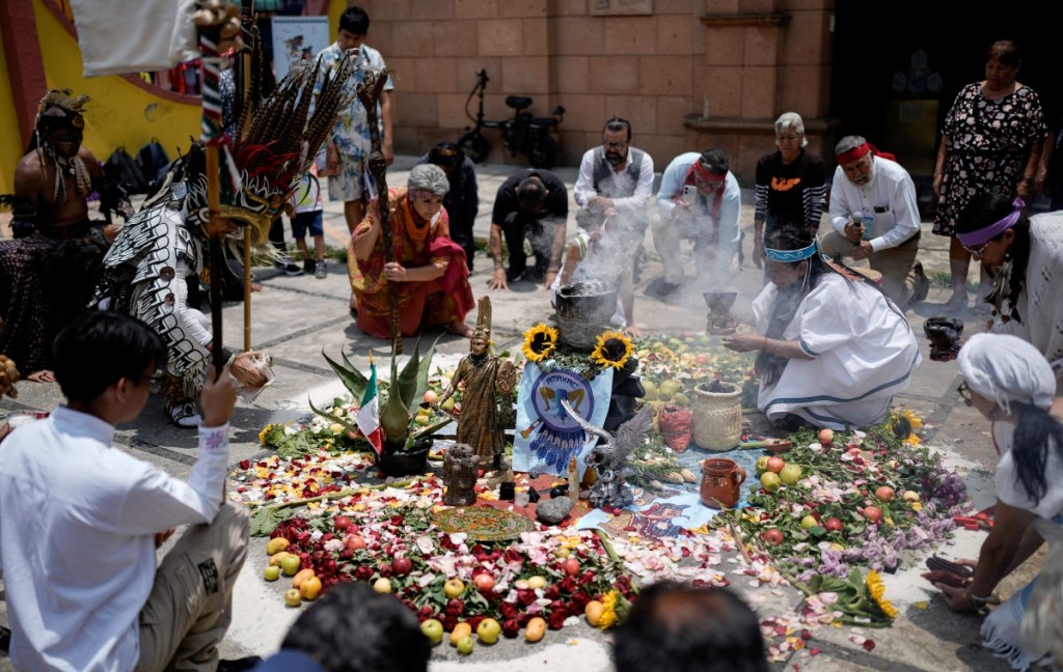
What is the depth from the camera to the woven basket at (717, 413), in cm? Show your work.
Opposite edges: (717, 382), (717, 452)
Actual size parallel to the image plane ~ 35.6 cm
Size in the image = 452 - 382 = 70 px
Focal length ~ 980 px
Distance from the camera = focal length * actual size / size in the image = 980 * 35.6 / 70 = 498.4 cm
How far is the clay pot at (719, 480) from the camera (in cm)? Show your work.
Opposite edges: (722, 457), (722, 509)
Actual size parallel to the image plane ~ 23.5 cm
Size in the image = 509 - 457 = 52 px
Distance from the camera = focal length * actual size / size in the image = 980 * 23.5 / 52 = 442.9 cm
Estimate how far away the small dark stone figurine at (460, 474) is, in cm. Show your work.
Opposite edges: (461, 443), (458, 506)
Actual size parallel to the image plane ~ 29.1 cm
Size in the image = sqrt((461 - 458)**2 + (506 - 443)**2) = 63 px
Distance from the camera = focal length * actual size / size in the image = 980 * 29.1 / 63 = 452.7 cm
